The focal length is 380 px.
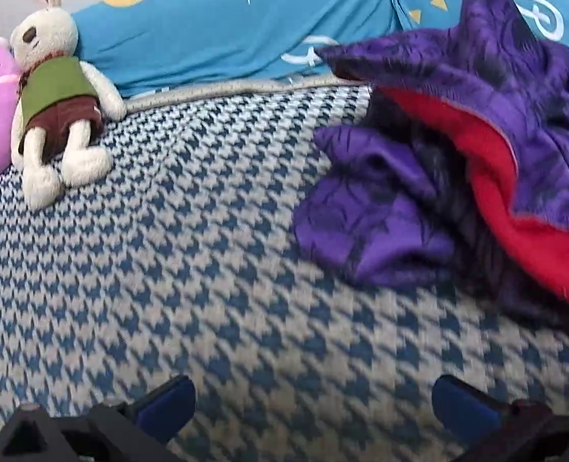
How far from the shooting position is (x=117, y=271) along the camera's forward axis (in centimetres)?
25.4

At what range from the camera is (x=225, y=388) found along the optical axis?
0.588 feet

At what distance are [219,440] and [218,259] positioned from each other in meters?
0.12

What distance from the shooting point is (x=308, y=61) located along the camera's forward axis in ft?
1.42

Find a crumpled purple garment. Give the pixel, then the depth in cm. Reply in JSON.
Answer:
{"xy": [561, 143], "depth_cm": 15.0}

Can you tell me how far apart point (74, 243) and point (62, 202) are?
81 mm

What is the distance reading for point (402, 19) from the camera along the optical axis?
0.38 metres

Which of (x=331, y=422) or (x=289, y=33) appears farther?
(x=289, y=33)

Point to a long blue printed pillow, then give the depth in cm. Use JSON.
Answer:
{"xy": [234, 25], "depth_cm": 43.1}

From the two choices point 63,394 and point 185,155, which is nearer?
point 63,394

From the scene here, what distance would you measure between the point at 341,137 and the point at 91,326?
7.82 inches

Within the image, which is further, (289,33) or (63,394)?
(289,33)

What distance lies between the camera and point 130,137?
40.8cm

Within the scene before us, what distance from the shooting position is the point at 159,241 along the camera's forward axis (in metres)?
0.27

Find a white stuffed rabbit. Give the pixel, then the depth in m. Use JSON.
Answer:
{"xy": [55, 87], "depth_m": 0.391}

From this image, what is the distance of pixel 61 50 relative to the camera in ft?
1.37

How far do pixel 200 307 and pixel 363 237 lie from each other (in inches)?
4.06

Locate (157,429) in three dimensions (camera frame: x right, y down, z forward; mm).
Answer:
(-41, 60, 102)

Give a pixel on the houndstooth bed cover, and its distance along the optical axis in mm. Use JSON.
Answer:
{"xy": [157, 255], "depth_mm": 260}

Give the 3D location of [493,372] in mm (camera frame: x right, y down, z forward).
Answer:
(105, 69, 161)

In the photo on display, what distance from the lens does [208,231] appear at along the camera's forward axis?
0.886 ft
